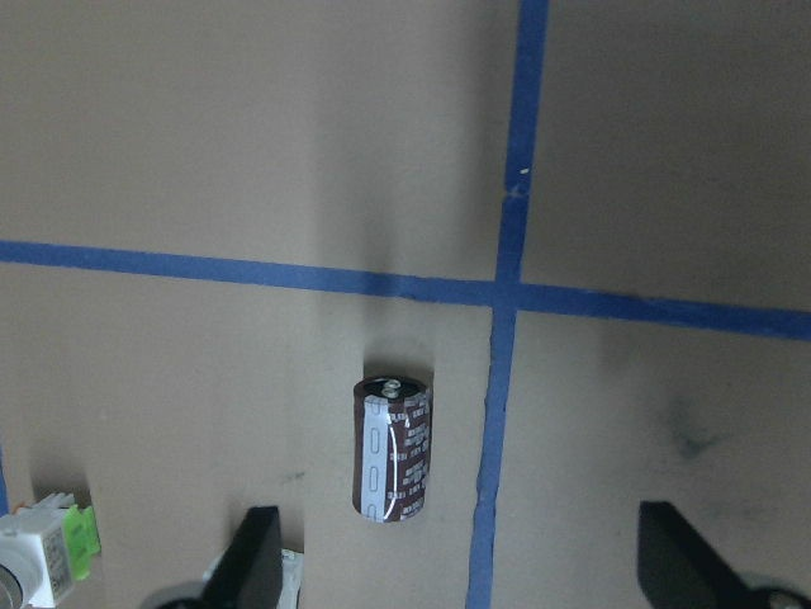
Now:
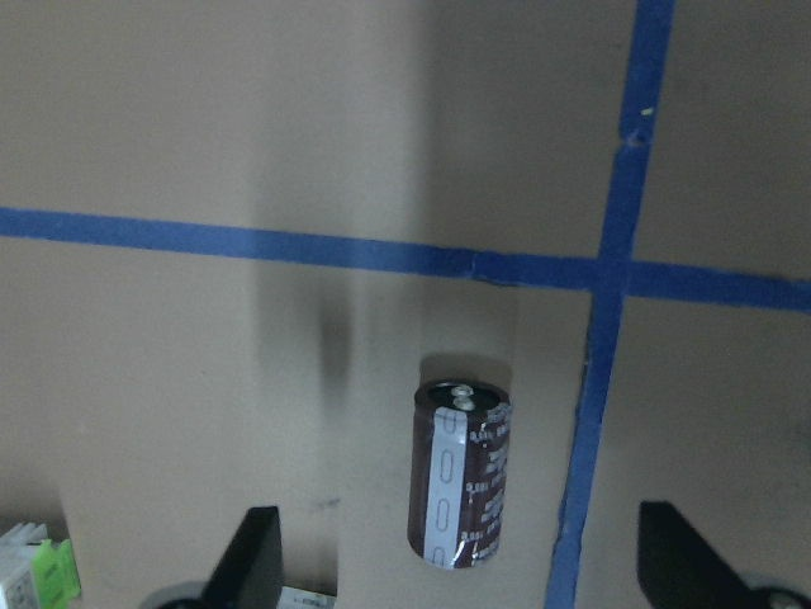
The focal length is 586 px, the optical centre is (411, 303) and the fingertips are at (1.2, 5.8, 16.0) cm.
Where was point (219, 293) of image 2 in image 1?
[209, 309]
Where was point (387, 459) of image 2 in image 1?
[340, 440]
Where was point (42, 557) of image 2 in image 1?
[70, 518]
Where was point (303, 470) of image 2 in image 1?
[275, 449]
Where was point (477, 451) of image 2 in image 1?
[397, 429]
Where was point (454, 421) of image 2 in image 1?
[378, 405]
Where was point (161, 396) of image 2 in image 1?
[165, 390]
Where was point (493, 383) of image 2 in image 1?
[417, 378]
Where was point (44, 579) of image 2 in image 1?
[72, 535]
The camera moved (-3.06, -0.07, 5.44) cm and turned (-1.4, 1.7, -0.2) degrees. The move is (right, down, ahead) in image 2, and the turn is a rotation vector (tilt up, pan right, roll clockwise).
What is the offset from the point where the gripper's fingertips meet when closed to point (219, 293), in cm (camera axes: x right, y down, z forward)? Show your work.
Match in image 1: (209, 309)
Lens distortion: small
Without the rotation = (209, 309) rotated by (1.4, -1.7, 0.2) degrees = (189, 294)
Parallax in x = 189 - 219 = -30 px
Pixels from centre = 189 - 411 = -222 px
Depth = (focal length * move right - pixels from centre * move ahead) / parallax = (586 * (-3.06) - (-222) * 5.44) / (-30) = (-1793.16 - (-1207.68)) / (-30) = -585.48 / (-30) = 19.5 cm
Right of the camera = (x - centre x) * depth / focal length = (219 - 411) * 19.5 / 586 = -6.4 cm
Down from the camera = (y - centre y) * depth / focal length = (293 - 303) * 19.5 / 586 = -0.3 cm
From the fingertips = (right, down, depth) - fingertips = (-6.4, -0.3, 19.5) - (1.2, 5.8, 16.0) = (-7.6, -6.1, 3.5) cm
Would the fingertips close on that exact spot? no
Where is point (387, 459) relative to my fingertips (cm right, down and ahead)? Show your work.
Match in image 1: (340, 440)
Lens distortion: small
Without the rotation = (340, 440) rotated by (1.4, -1.7, 0.2) degrees = (322, 425)
Parallax in x = 322 - 387 = -65 px
Pixels from centre = 322 - 411 = -89 px
Depth = (focal length * move right - pixels from centre * move ahead) / parallax = (586 * (-3.06) - (-89) * 5.44) / (-65) = (-1793.16 - (-484.16)) / (-65) = -1309 / (-65) = 20.1 cm
Right of the camera = (x - centre x) * depth / focal length = (387 - 411) * 20.1 / 586 = -0.8 cm
Down from the camera = (y - centre y) * depth / focal length = (459 - 303) * 20.1 / 586 = 5.4 cm
From the fingertips = (right, down, depth) - fingertips = (-0.8, 5.4, 20.1) - (1.2, 5.8, 16.0) = (-2.0, -0.4, 4.1) cm
Would the fingertips close on that exact spot? no
